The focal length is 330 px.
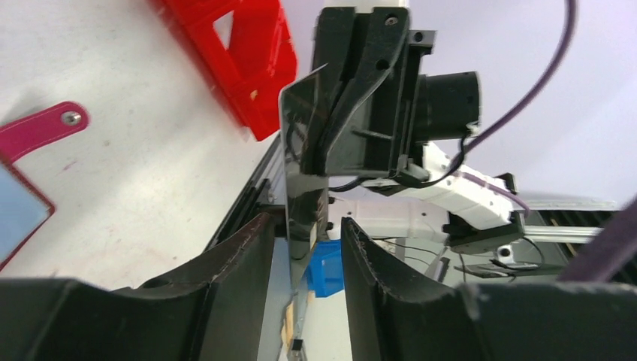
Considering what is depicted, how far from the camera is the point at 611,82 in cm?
67.1

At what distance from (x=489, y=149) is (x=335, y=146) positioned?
0.779 m

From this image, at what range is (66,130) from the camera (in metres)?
0.221

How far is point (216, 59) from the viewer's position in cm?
40.3

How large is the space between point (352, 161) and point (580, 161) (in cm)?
89.4

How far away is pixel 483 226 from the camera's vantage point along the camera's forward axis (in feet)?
1.504

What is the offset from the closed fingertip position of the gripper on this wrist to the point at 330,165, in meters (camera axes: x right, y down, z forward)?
(0.012, -0.026, 0.006)

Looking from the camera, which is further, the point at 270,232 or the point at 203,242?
the point at 203,242

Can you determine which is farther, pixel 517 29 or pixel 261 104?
pixel 517 29

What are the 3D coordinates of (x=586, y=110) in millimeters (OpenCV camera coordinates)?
(602, -165, 717)

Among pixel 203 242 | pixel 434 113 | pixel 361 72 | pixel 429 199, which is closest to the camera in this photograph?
pixel 361 72

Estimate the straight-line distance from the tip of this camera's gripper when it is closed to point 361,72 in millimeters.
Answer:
89

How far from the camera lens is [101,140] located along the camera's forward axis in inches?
11.00

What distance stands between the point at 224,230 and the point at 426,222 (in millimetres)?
316

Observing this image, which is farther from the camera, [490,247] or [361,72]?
[490,247]

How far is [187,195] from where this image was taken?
1.326 feet

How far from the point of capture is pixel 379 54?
0.599 feet

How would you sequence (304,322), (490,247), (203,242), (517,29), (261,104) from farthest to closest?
(304,322), (517,29), (261,104), (490,247), (203,242)

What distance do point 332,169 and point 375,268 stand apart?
7.9cm

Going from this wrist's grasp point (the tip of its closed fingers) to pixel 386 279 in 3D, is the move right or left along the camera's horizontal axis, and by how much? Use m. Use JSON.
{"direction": "right", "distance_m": 0.021}

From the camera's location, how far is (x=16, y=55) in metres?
0.213

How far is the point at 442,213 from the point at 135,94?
0.447 meters

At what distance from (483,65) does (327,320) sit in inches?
34.03

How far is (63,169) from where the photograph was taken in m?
0.245

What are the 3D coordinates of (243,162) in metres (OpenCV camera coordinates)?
(-0.128, -0.038, 0.569)

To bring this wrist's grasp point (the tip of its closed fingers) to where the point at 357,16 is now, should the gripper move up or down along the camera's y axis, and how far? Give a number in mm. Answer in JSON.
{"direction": "up", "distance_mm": 118}

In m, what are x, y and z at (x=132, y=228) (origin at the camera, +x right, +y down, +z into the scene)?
(-0.179, 0.042, 0.315)
